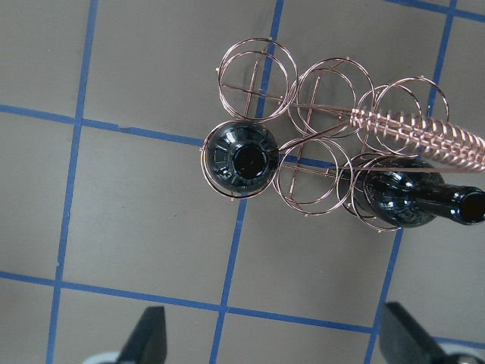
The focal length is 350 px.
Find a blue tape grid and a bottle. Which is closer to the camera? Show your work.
Blue tape grid: at (452, 13), depth ~ 48.2 cm
Bottle: at (243, 155), depth ~ 24.3 cm
Depths: 24.3 < 48.2
Closer to the camera: bottle
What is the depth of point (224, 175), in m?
0.332
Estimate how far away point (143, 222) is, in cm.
50.5
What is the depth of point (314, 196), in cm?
50.9
